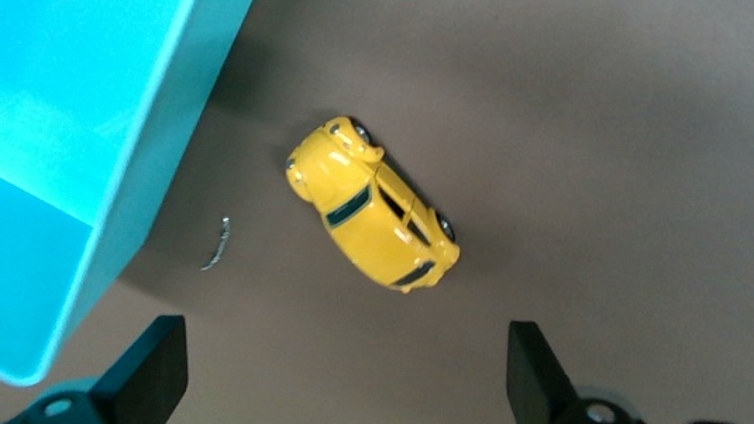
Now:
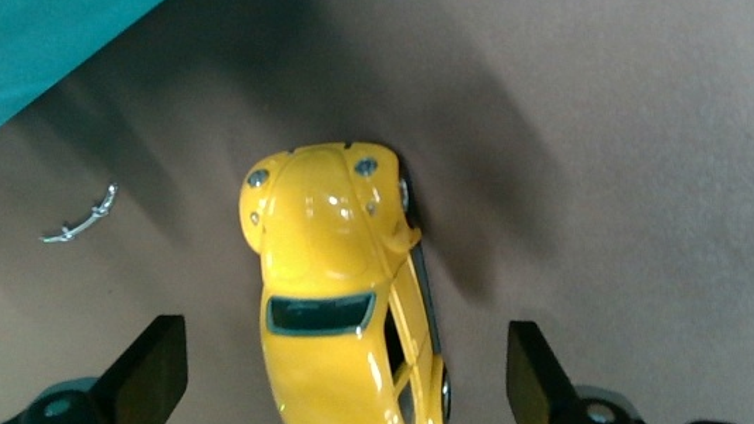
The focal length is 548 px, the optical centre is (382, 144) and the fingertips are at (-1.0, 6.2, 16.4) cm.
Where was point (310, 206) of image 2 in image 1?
[321, 163]
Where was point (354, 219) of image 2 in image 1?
[342, 156]
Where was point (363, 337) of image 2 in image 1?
[374, 205]
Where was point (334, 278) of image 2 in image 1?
[348, 188]
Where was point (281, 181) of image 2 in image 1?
[301, 158]
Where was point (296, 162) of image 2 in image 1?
[303, 147]
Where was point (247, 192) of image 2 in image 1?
[288, 172]
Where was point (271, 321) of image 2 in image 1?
[329, 224]
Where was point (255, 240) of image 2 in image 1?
[304, 193]
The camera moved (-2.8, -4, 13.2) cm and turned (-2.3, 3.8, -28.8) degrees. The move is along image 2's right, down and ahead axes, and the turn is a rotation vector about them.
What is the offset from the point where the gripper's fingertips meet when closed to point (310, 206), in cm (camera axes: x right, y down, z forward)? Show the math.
In image 1: (321, 163)
Lens distortion: small
Without the rotation = (321, 163) rotated by (2.3, -3.8, 28.8) degrees = (289, 101)
Disparity in y = 101 − 206 = -105 px
Pixels from centre = 101 − 144 = -43 px
Depth = (focal length × move down − pixels from centre × move ahead) / disparity = (548 × (-4) − (-43) × 13.2) / (-105) = (-2192 − (-567.6)) / (-105) = -1624.4 / (-105) = 15.5 cm
Right of the camera = (x − centre x) × depth / focal length = (310 − 382) × 15.5 / 548 = -2.0 cm
Down from the camera = (y − centre y) × depth / focal length = (206 − 144) × 15.5 / 548 = 1.8 cm
From the fingertips = (right, down, depth) − fingertips = (-2.0, 1.8, 15.5) − (-1.0, 6.2, 16.4) = (-1.0, -4.4, -0.9) cm
Would closing now pinch that exact spot? no
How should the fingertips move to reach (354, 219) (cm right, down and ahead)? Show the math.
In image 1: (342, 156)
Lens distortion: small
Without the rotation = (342, 156) rotated by (2.3, -3.8, 28.8) degrees = (311, 105)
Disparity in y = 105 − 219 = -114 px
Pixels from centre = 105 − 144 = -39 px
Depth = (focal length × move down − pixels from centre × move ahead) / disparity = (548 × (-4) − (-39) × 13.2) / (-114) = (-2192 − (-514.8)) / (-114) = -1677.2 / (-114) = 14.7 cm
Right of the camera = (x − centre x) × depth / focal length = (354 − 382) × 14.7 / 548 = -0.8 cm
Down from the camera = (y − centre y) × depth / focal length = (219 − 144) × 14.7 / 548 = 2.0 cm
From the fingertips = (right, down, depth) − fingertips = (-0.8, 2.0, 14.7) − (-1.0, 6.2, 16.4) = (0.2, -4.2, -1.7) cm
Would closing now pinch that exact spot? no
